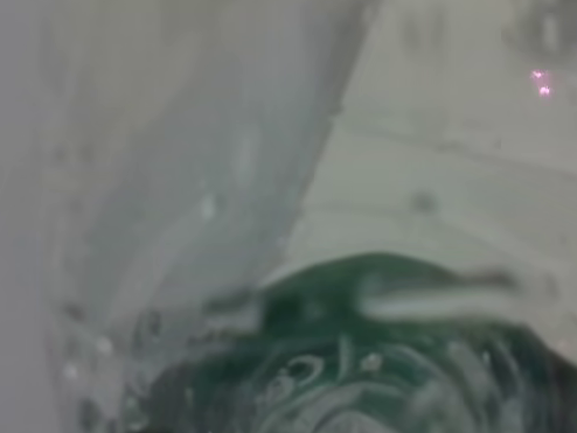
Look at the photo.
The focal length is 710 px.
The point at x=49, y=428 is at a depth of 407 mm.
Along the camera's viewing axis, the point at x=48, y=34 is 361 mm out.
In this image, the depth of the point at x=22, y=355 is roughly 399 mm.
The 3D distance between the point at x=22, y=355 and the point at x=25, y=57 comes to 160 mm.
